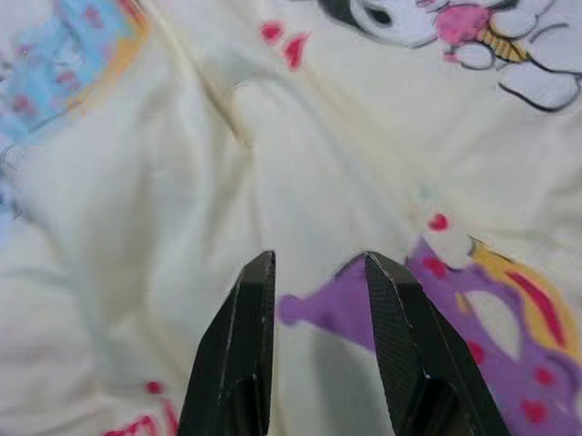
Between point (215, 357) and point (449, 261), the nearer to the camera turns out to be point (215, 357).
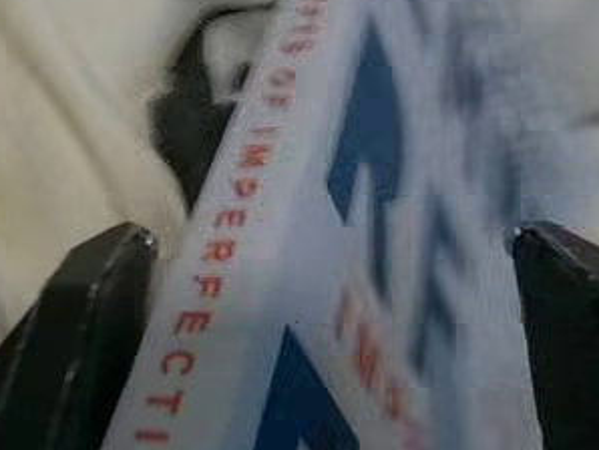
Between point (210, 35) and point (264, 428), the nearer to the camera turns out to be point (264, 428).
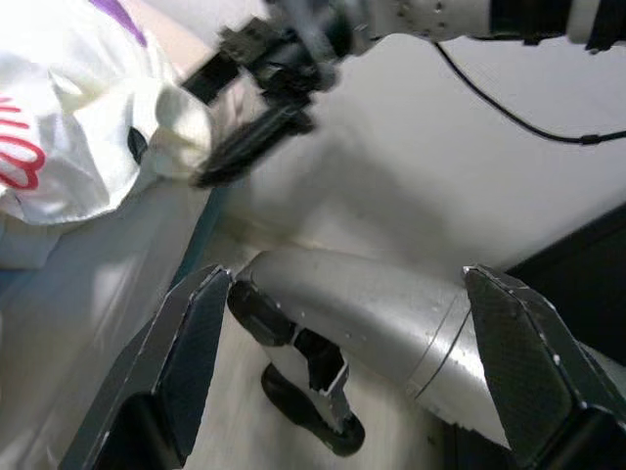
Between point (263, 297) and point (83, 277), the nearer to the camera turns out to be point (83, 277).
